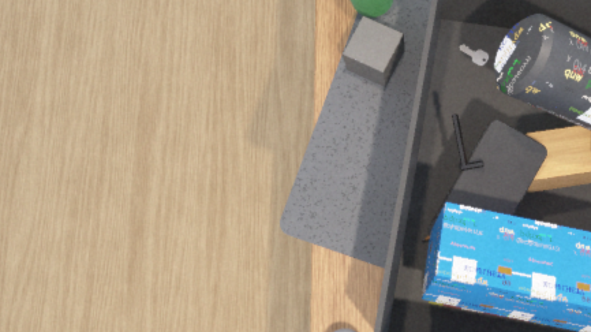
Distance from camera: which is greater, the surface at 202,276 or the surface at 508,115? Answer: the surface at 202,276
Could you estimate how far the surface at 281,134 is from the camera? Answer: 176 cm
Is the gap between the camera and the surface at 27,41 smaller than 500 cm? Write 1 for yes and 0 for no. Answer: 1
